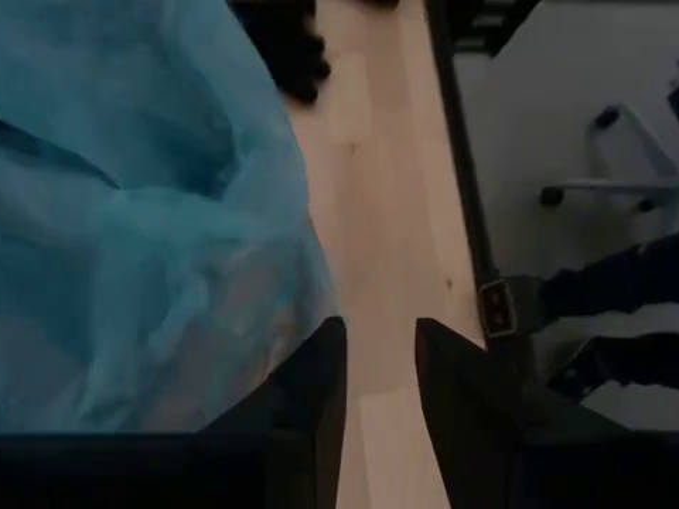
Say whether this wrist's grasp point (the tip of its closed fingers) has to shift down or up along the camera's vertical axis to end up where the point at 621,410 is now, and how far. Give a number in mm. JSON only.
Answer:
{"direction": "down", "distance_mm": 416}

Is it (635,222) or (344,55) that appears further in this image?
(635,222)

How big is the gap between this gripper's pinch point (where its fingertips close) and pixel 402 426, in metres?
0.29

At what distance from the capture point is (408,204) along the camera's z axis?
1.391ft

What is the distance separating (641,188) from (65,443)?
5.585ft

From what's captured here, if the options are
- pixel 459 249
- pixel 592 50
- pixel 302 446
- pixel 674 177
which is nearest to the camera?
pixel 302 446

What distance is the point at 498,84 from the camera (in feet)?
5.20

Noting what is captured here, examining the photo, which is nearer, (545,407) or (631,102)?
(545,407)

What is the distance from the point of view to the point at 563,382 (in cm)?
124.1

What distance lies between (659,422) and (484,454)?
5.079 ft

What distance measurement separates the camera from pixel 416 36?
476mm

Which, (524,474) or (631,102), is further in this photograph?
(631,102)

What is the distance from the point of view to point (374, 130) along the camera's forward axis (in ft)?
1.44

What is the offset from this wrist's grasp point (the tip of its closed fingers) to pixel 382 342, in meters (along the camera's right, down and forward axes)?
(0.025, 0.055, 0.277)

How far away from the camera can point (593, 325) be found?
1.32m

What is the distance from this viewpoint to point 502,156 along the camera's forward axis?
1.50m

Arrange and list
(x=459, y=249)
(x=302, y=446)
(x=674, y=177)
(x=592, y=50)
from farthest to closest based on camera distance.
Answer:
(x=592, y=50) > (x=674, y=177) > (x=459, y=249) > (x=302, y=446)

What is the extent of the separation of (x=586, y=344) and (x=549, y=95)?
2.973ft

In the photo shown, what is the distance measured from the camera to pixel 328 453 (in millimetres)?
71

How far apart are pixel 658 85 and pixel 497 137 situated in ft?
2.39

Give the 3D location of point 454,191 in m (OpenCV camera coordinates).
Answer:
(0.110, -0.060, 0.435)

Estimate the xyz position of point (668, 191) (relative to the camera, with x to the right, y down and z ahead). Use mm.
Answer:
(1022, -196, 1401)

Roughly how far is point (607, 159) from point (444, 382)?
177.4cm

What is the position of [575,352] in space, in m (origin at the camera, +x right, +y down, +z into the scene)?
(0.660, 0.276, 1.267)

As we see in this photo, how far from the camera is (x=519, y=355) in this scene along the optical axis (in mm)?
360

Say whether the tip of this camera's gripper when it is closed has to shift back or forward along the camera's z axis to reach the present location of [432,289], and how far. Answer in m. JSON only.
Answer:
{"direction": "forward", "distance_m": 0.296}

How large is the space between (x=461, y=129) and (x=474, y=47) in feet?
1.02
